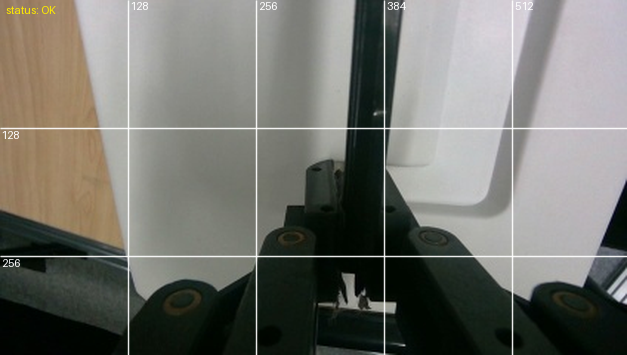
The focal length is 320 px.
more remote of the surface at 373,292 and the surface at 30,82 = The surface at 30,82
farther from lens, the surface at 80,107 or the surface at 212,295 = The surface at 80,107
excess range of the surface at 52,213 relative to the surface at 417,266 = 0.316 metres
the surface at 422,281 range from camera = 0.067 metres
